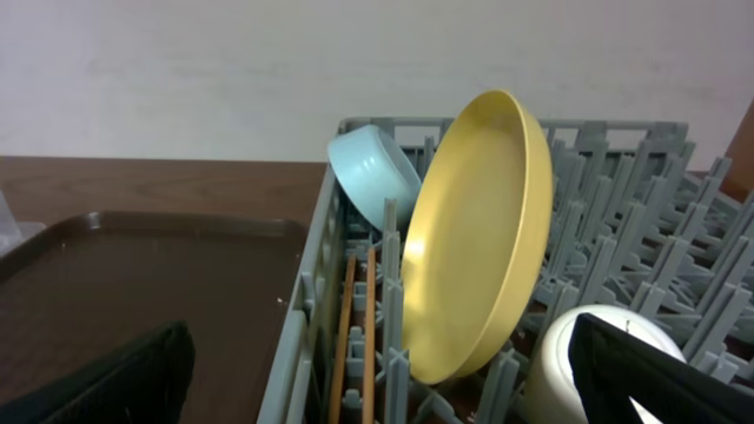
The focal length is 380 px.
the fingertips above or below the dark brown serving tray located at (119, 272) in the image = below
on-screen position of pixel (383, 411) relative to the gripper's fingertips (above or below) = below
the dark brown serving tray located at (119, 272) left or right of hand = left
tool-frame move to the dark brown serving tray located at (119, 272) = left by 25.3 centimeters / down by 14.1 centimeters / forward by 24.3 centimeters
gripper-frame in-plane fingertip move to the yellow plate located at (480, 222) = right by 7.5 centimeters / down by 5.1 centimeters
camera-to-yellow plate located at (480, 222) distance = 27.5 centimeters
